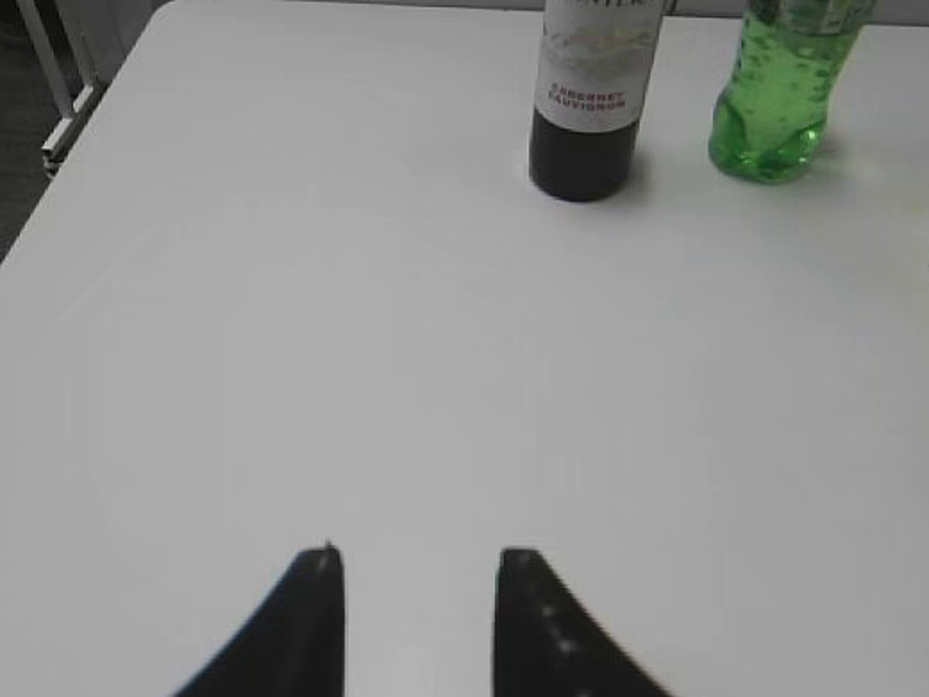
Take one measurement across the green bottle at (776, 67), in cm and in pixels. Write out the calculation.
True size ≈ 5.3 cm
Edges: (737, 56), (833, 84)
Apparent size = √((833 − 737)² + (84 − 56)²) = 100 px
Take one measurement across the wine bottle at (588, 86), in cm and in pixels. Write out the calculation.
True size ≈ 5.5 cm
Edges: (538, 81), (643, 92)
Apparent size = √((643 − 538)² + (92 − 81)²) = 106 px
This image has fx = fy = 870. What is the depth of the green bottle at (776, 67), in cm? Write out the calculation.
Distance = focal length × true size / apparent size = 870 × 5.3 / 100 = 46.1 cm
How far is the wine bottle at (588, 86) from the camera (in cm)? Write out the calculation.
Distance = focal length × true size / apparent size = 870 × 5.5 / 106 = 45.1 cm
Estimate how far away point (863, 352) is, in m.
0.439
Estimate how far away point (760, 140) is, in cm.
51.0
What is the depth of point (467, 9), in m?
0.678
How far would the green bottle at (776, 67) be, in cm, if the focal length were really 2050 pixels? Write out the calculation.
Distance = focal length × true size / apparent size = 2050 × 5.3 / 100 = 108.7 cm
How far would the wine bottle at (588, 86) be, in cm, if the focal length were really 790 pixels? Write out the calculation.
Distance = focal length × true size / apparent size = 790 × 5.5 / 106 = 41.0 cm
